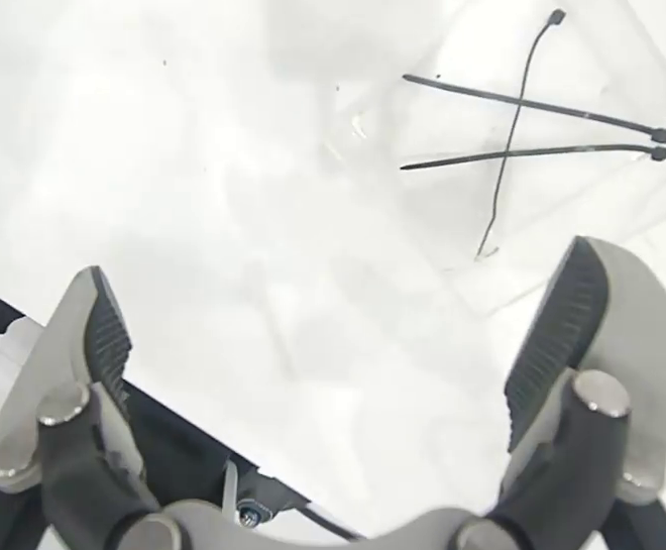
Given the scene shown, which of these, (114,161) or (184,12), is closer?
(184,12)

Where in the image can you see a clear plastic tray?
(577, 214)

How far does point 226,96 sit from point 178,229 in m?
0.073

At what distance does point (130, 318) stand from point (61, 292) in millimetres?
44

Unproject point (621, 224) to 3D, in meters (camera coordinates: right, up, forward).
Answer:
(0.118, 0.022, 0.186)

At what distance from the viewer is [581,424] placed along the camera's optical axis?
0.073 metres

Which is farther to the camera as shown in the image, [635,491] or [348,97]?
[348,97]

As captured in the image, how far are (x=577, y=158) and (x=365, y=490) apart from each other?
0.228 metres

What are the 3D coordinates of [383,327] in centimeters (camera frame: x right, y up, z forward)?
(2.5, -2.5, 23.1)

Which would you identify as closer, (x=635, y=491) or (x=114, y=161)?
(x=635, y=491)

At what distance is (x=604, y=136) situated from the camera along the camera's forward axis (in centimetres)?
17.1

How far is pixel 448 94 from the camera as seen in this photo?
0.568 feet

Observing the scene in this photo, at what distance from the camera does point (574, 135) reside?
17.2 centimetres

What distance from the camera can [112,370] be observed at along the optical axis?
0.102m

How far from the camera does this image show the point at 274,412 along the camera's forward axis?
0.903 feet

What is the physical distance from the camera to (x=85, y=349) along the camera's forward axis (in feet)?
0.308

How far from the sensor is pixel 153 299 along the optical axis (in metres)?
0.250

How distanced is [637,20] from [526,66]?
0.121 feet
